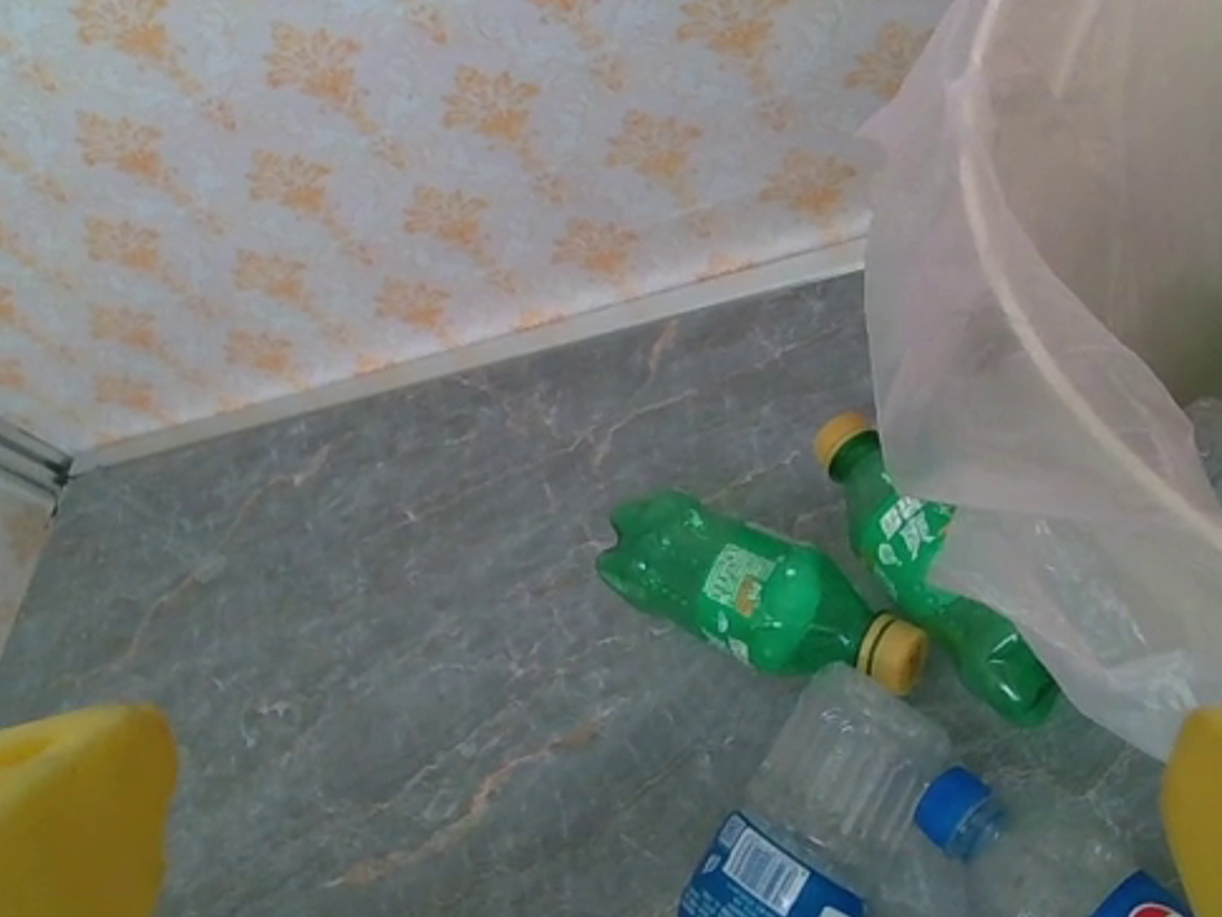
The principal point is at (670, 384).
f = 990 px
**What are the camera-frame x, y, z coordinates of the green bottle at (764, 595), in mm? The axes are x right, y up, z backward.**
41, -93, -433

